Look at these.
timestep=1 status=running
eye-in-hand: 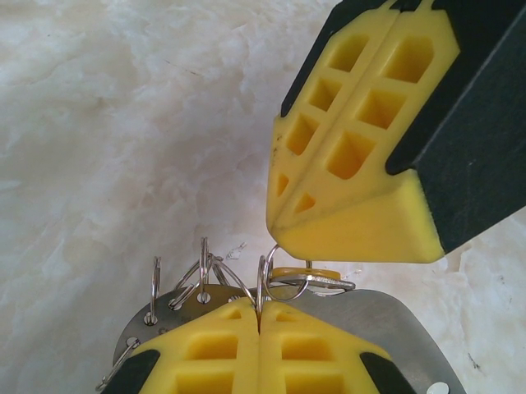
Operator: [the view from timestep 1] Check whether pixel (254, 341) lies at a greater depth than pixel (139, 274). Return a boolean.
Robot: False
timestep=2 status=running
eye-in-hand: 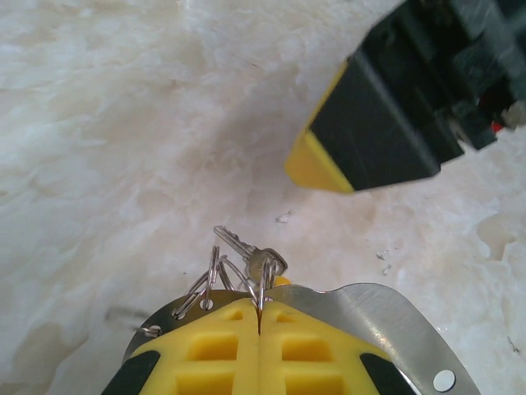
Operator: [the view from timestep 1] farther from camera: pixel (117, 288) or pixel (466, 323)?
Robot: Pixel (466, 323).
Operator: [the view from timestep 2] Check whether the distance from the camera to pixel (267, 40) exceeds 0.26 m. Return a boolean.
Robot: True
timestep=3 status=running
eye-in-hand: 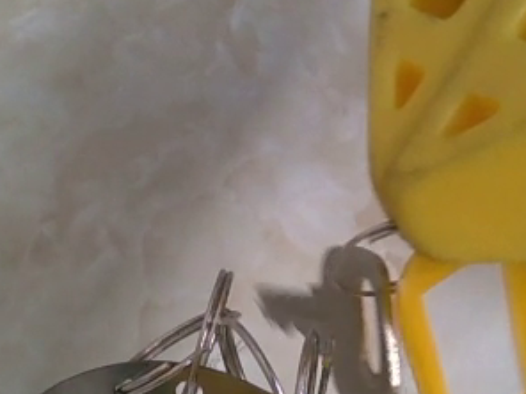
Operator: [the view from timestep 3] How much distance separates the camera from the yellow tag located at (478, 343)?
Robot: Approx. 0.239 m.
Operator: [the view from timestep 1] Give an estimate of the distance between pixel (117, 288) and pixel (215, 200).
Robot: Approx. 0.081 m.
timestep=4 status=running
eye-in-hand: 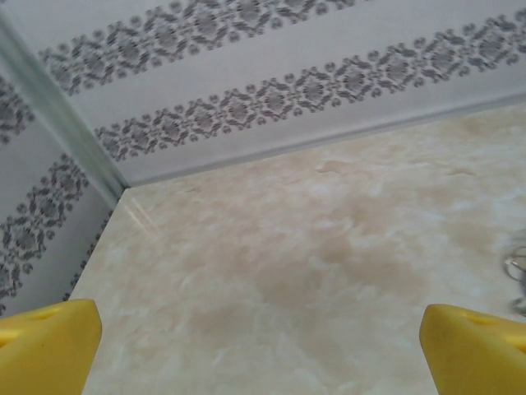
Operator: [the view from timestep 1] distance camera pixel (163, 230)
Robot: Approx. 0.204 m.
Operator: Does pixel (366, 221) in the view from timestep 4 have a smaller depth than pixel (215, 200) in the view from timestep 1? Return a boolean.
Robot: False
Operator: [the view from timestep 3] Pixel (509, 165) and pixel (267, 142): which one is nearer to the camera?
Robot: Pixel (509, 165).
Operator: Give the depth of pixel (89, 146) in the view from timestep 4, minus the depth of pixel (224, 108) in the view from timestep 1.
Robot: 0.294 m.
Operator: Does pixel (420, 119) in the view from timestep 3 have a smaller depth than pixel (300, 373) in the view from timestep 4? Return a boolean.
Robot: True
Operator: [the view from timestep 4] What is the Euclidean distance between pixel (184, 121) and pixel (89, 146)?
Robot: Approx. 0.179 m.
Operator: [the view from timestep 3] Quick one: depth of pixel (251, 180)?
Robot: Approx. 0.257 m.
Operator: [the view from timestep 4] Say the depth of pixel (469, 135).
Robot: Approx. 0.419 m.
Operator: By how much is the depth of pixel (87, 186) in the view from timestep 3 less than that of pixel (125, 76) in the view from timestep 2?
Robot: 0.037 m.
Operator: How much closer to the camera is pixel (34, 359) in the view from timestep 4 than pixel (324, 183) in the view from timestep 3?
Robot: 0.195 m.
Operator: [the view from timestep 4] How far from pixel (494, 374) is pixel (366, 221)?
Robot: Approx. 0.314 m.
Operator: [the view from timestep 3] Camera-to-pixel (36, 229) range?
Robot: Approx. 0.226 m.
